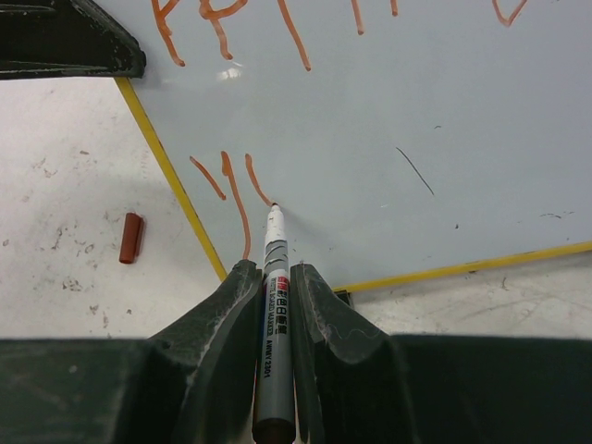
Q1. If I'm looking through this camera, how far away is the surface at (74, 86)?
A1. around 44.6 centimeters

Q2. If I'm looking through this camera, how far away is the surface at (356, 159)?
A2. around 19.5 centimeters

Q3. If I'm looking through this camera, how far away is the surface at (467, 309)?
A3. around 24.0 centimeters

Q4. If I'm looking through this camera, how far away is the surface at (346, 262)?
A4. around 23.4 centimeters

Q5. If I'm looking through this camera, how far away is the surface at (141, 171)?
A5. around 36.0 centimeters

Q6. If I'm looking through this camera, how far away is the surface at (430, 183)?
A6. around 20.1 centimeters

